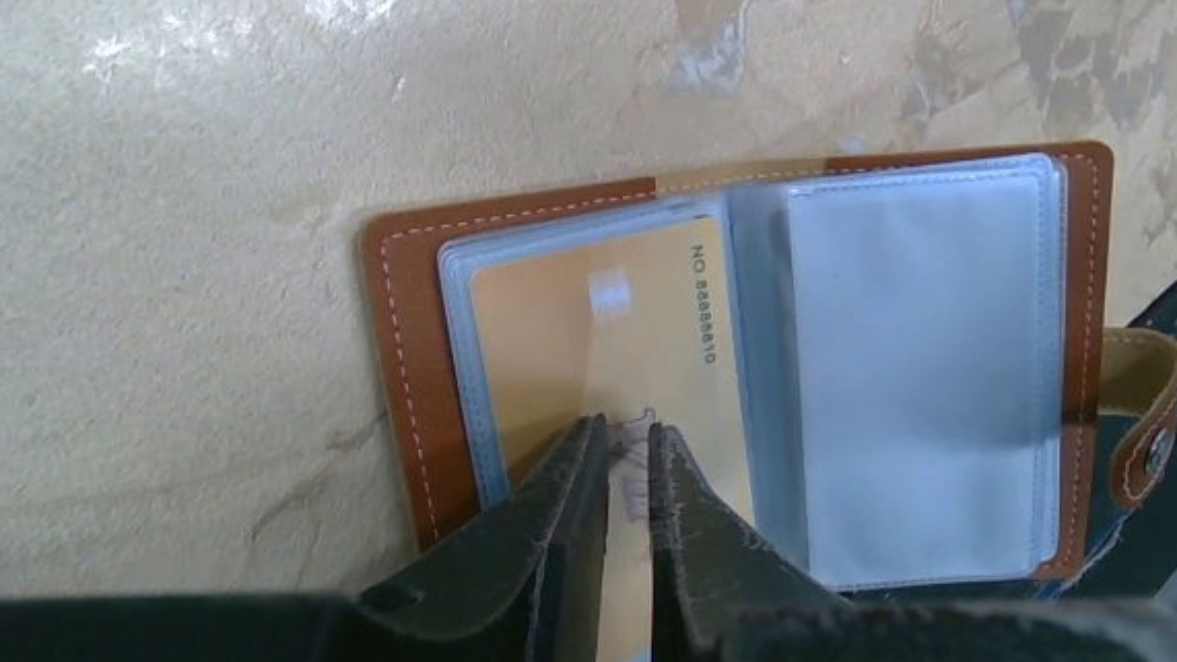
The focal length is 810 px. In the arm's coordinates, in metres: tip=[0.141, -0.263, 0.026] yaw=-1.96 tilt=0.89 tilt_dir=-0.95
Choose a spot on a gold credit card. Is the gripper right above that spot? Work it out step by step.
Gold credit card: at (615, 312)
Going straight down, the gripper lands at: (624, 440)
Gap right in the picture: about 0.003 m
Gap up in the picture: about 0.023 m
Picture right, in the arm's axes = (cos(yaw), sin(yaw)) = (cos(-1.96), sin(-1.96)) = (-0.379, -0.925)
Picture up, in the arm's axes = (-sin(yaw), cos(yaw)) = (0.925, -0.379)
Move = gap right * picture right + gap up * picture up = 0.003 * (-0.379, -0.925) + 0.023 * (0.925, -0.379) = (0.020, -0.011) m
Goal = tip + move = (0.141, -0.263) + (0.020, -0.011) = (0.161, -0.274) m
Length of the move = sqrt(0.020^2 + (-0.011)^2) = 0.023 m
Lined up (within 0.02 m)? 0.023 >= 0.02, so no
